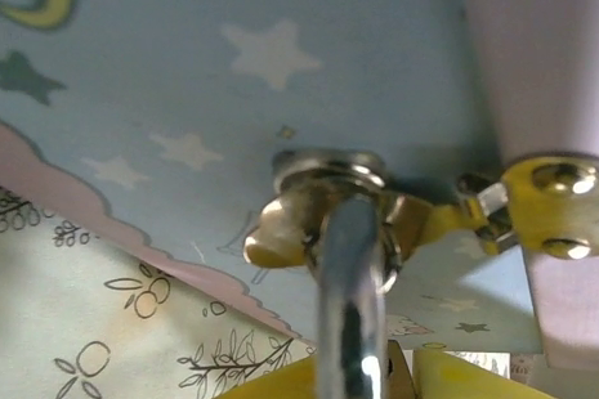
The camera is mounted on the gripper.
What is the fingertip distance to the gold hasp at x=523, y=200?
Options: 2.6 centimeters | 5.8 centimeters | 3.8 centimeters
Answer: 5.8 centimeters
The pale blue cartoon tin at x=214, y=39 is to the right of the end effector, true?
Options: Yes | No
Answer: No
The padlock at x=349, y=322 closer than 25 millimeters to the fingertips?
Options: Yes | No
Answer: No
